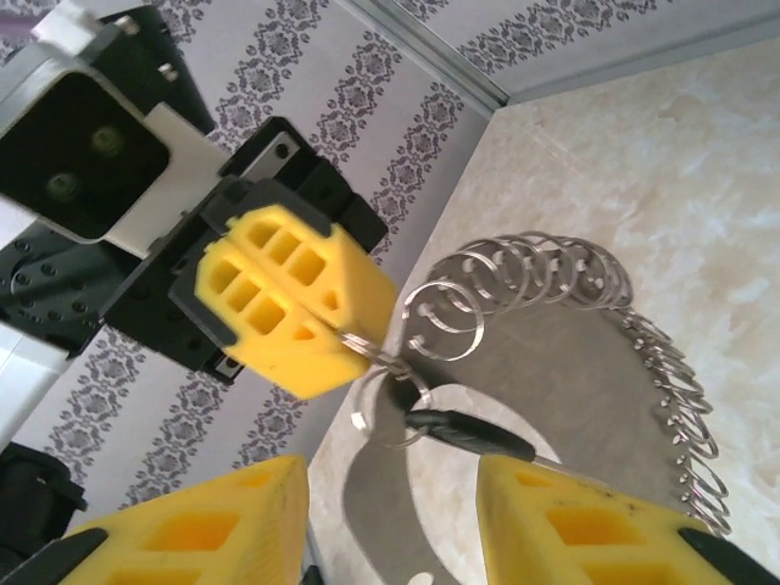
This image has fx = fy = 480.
[request] need to line the fingers up with the key near (471, 434), which way, left or right?
[reply] right
[request] The key near (471, 434): still ahead of the fingertips after they advance 5 cm in the direction they face?
[reply] no
